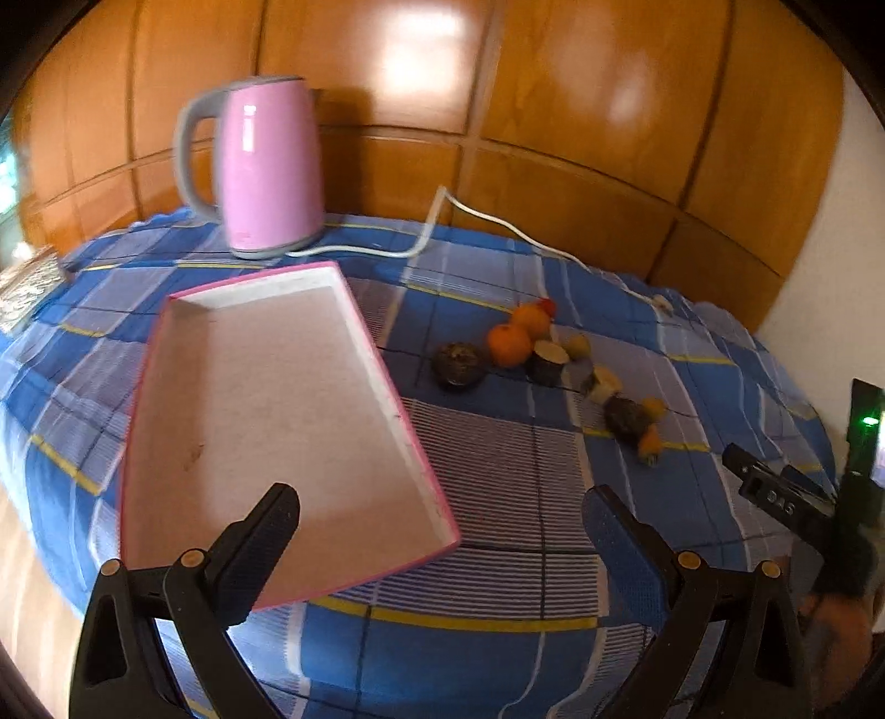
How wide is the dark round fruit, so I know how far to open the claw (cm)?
4.4
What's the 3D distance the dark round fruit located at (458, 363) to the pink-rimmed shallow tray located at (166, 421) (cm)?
22.2
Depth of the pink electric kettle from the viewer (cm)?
29.1
